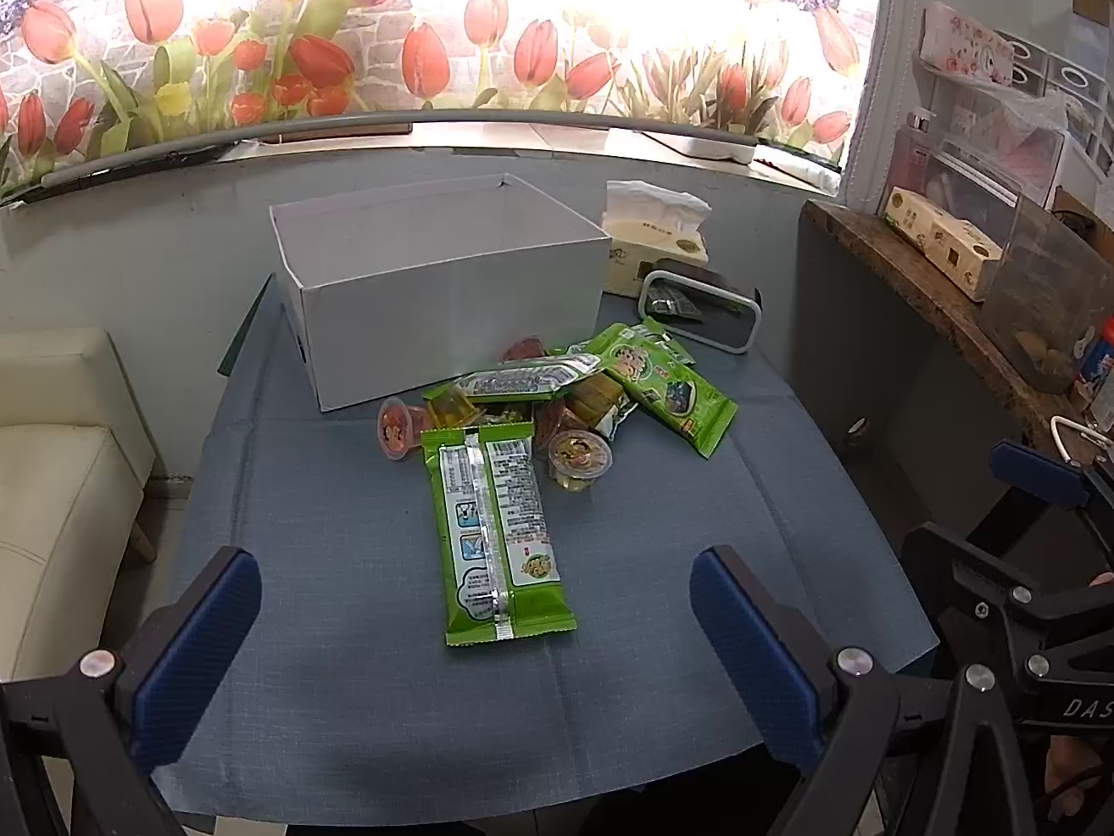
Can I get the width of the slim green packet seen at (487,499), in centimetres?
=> 6.8 centimetres.
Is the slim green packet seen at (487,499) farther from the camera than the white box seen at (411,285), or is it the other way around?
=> The white box.
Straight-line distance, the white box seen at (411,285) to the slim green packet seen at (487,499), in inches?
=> 6.9 inches.
